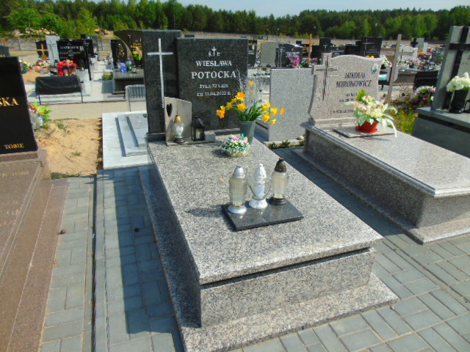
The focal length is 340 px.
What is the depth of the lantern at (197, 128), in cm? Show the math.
Endpoints: (197, 116), (198, 141)
True span ≈ 23.3 cm
Span in the image = sqrt((198 - 197)^2 + (141 - 116)^2) = 25 px
Depth = focal length * true span / span in the image = 340 * 23.3 / 25 = 316.9 cm
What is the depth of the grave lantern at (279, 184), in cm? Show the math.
Endpoints: (281, 157), (278, 205)
True span ≈ 30.0 cm
Span in the image = sqrt((281 - 278)^2 + (205 - 157)^2) = 48 px
Depth = focal length * true span / span in the image = 340 * 30.0 / 48 = 212.5 cm
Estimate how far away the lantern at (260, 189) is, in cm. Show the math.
Endpoints: (259, 163), (259, 209)
True span ≈ 28.7 cm
Span in the image = 209 - 163 = 46 px
Depth = focal length * true span / span in the image = 340 * 28.7 / 46 = 212.1 cm
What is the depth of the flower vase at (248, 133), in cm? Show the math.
Endpoints: (250, 120), (250, 144)
True span ≈ 22.4 cm
Span in the image = 144 - 120 = 24 px
Depth = focal length * true span / span in the image = 340 * 22.4 / 24 = 317.3 cm
